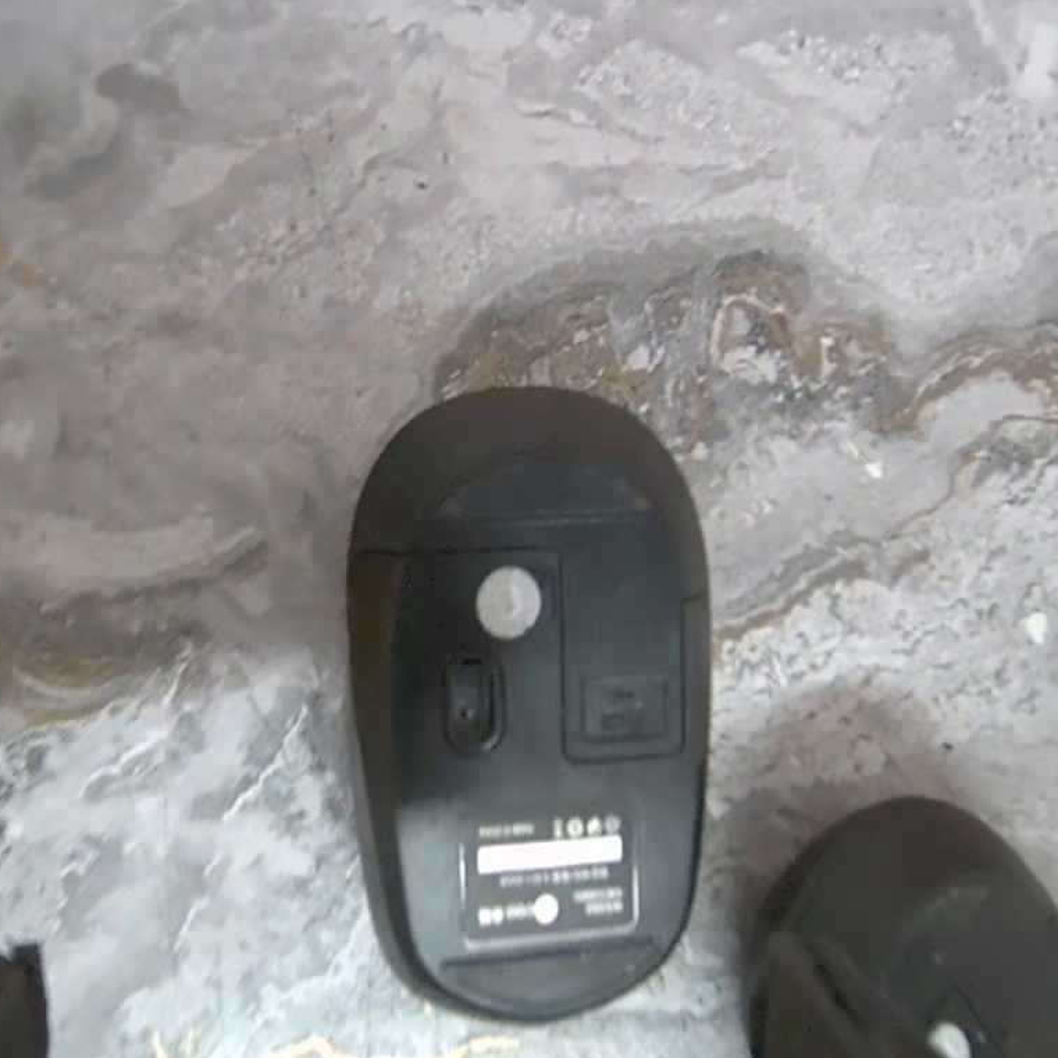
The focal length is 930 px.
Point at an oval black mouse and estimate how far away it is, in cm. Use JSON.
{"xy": [530, 590], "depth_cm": 14.1}
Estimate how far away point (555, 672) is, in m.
0.14
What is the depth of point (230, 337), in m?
0.17
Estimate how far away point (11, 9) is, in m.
0.16
